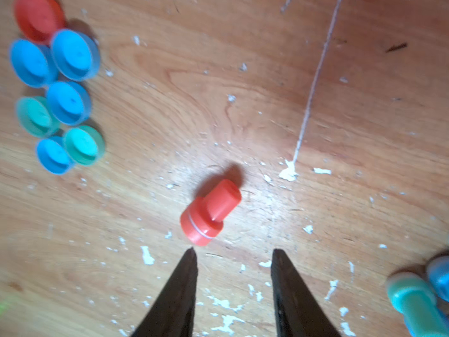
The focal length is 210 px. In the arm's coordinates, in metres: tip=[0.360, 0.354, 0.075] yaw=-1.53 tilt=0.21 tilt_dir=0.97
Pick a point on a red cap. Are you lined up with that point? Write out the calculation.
Red cap: at (39, 13)
Where the gripper would land: (251, 191)
Offset right in the picture ≈ -0.127 m
Offset up in the picture ≈ 0.103 m
Picture right, in the arm's axes = (cos(yaw), sin(yaw)) = (cos(-1.53), sin(-1.53)) = (0.041, -0.999)
Picture up, in the arm's axes = (-sin(yaw), cos(yaw)) = (0.999, 0.041)
Move = offset right × picture right + offset up × picture up = -0.127 × (0.041, -0.999) + 0.103 × (0.999, 0.041) = (0.098, 0.131) m
Target = tip + move = (0.360, 0.354) + (0.098, 0.131) = (0.458, 0.485) m
Length of the move = √(0.098² + 0.131²) = 0.164 m
Lined up (within 0.02 m)? 0.164 ≥ 0.02, so no
